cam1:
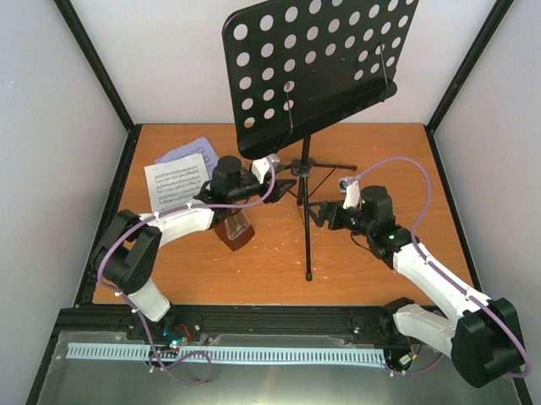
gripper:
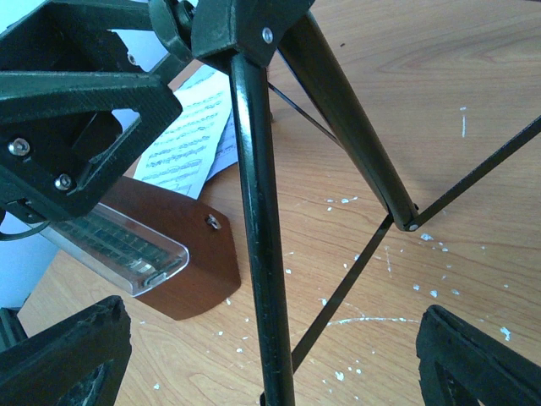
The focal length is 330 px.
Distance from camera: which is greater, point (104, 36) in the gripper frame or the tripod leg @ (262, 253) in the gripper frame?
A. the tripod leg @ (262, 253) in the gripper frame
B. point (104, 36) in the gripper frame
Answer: B
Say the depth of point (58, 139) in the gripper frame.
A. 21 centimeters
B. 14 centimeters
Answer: B
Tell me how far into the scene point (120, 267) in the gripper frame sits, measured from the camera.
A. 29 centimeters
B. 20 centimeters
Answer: A
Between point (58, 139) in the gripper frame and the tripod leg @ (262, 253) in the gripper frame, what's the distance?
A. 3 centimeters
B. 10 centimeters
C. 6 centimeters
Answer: B
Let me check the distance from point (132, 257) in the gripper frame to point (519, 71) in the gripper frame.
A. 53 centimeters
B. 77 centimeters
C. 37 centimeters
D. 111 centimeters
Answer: C
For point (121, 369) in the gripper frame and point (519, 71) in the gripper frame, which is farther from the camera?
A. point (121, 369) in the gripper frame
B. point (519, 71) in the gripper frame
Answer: B
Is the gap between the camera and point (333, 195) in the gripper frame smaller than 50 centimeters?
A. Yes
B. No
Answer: A
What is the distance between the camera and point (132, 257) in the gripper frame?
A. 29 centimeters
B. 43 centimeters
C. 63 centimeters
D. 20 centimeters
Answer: A
